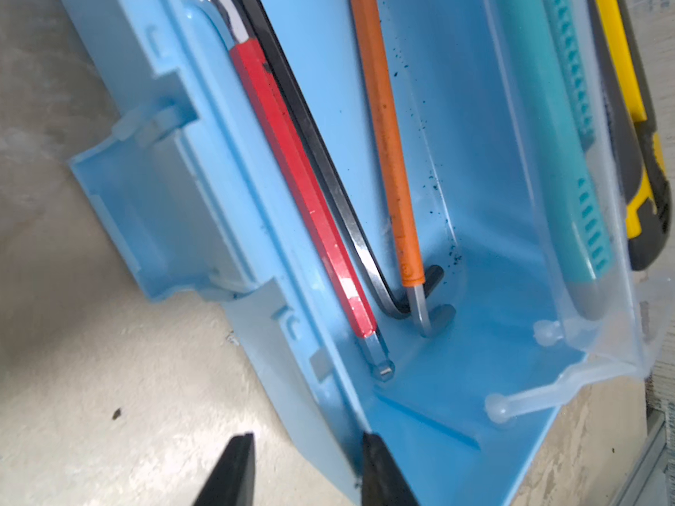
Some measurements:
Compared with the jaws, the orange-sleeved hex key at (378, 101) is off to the right.
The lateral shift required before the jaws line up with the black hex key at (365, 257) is 3 centimeters right.
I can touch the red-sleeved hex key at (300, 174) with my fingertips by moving 0 centimeters left, 4 centimeters up and 8 centimeters forward.
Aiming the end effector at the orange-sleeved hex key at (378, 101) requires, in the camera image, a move up.
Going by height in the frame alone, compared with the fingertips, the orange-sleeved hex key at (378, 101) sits higher.
